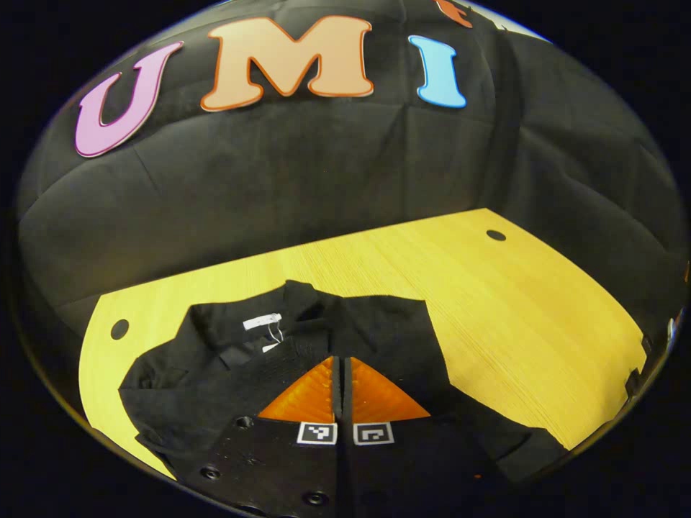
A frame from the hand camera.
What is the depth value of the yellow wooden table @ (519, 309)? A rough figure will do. 28 centimetres, roughly.
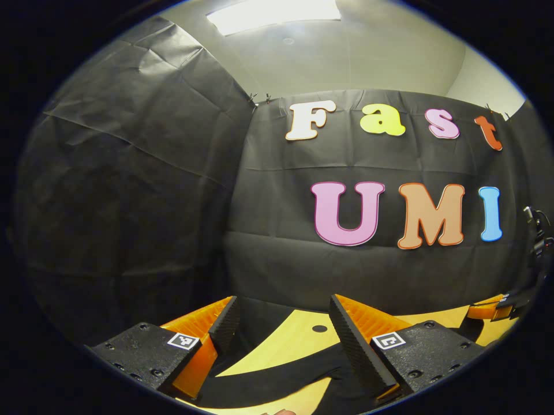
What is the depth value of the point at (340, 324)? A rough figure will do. 10 centimetres, roughly.
